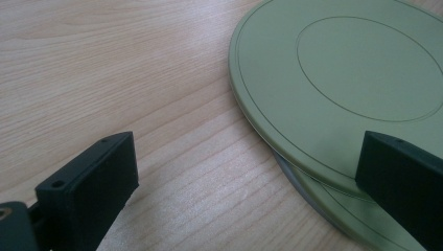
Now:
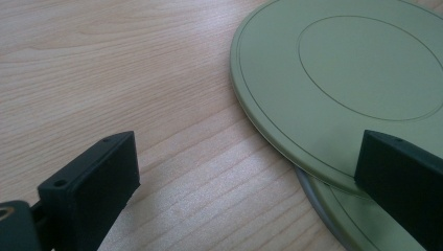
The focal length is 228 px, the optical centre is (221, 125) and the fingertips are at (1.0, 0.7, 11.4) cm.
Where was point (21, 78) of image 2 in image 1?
[8, 65]
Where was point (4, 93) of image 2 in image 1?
out of view
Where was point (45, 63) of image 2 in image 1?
[32, 51]
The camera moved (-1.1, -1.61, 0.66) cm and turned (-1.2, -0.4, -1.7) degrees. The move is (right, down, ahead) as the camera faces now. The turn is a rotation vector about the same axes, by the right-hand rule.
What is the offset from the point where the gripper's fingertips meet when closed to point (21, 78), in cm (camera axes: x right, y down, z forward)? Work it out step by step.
In image 1: (8, 65)
Lens distortion: small
Without the rotation = (8, 65) rotated by (1.2, 0.4, 1.7) degrees = (12, 54)
Shift in y = 54 - 78 = -24 px
Pixels from centre = 54 - 125 = -71 px
Depth = (focal length * move down - pixels from centre * move ahead) / shift = (228 * (-1.61) - (-71) * 0.66) / (-24) = (-367.08 - (-46.86)) / (-24) = -320.22 / (-24) = 13.3 cm
Right of the camera = (x - centre x) * depth / focal length = (21 - 221) * 13.3 / 228 = -11.7 cm
Down from the camera = (y - centre y) * depth / focal length = (78 - 125) * 13.3 / 228 = -2.7 cm
Offset = (right, down, depth) - fingertips = (-11.7, -2.7, 13.3) - (1.0, 0.7, 11.4) = (-12.7, -3.4, 1.9) cm
Between the fingers? no
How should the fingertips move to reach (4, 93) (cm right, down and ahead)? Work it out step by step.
In image 1: out of view, so can't triangulate
Depth by eye ~ 12.5 cm
Right of the camera = (x - centre x) * depth / focal length = (4 - 221) * 12.5 / 228 = -11.9 cm
Down from the camera = (y - centre y) * depth / focal length = (93 - 125) * 12.5 / 228 = -1.8 cm
Offset = (right, down, depth) - fingertips = (-11.9, -1.8, 12.5) - (1.0, 0.7, 11.4) = (-12.9, -2.5, 1.1) cm
Between the fingers? no
